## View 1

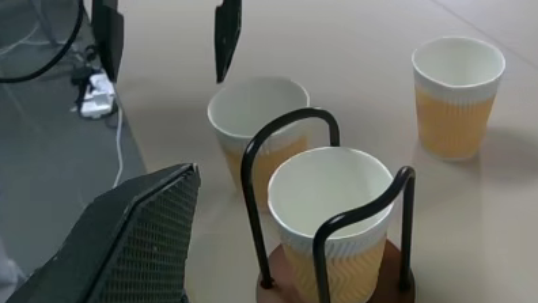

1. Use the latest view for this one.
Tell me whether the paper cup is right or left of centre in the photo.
right
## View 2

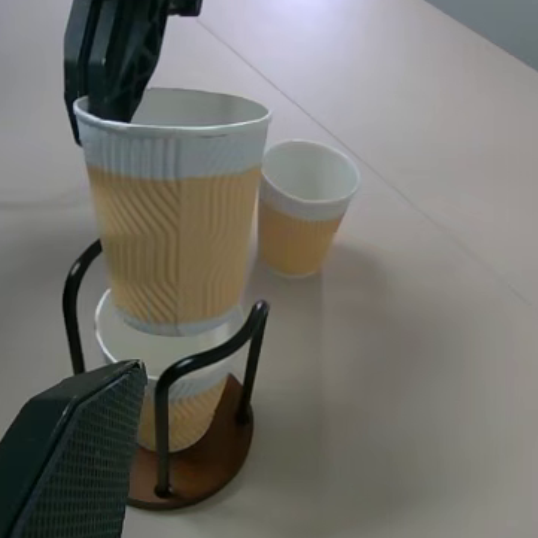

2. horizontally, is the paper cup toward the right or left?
left
